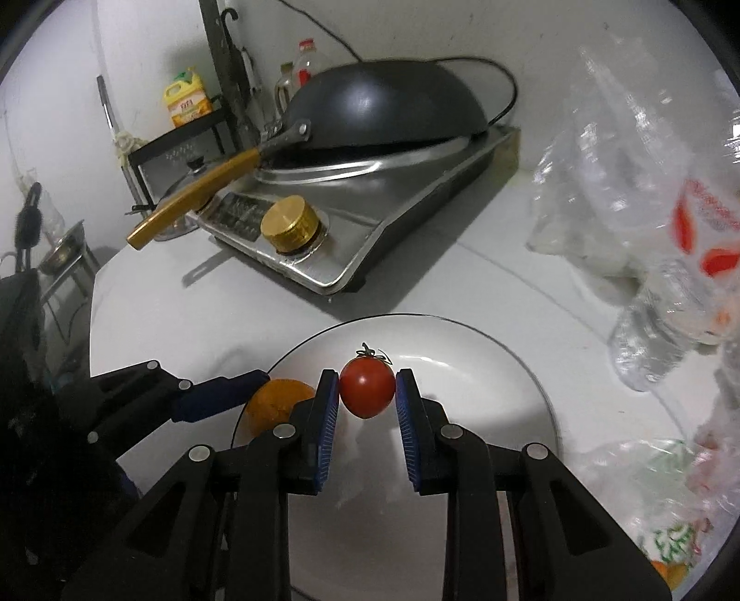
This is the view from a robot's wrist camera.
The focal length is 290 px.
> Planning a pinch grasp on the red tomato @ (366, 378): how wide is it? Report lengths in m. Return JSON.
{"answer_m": 0.025}
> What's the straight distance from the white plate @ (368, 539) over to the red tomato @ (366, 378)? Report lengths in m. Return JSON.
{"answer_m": 0.092}
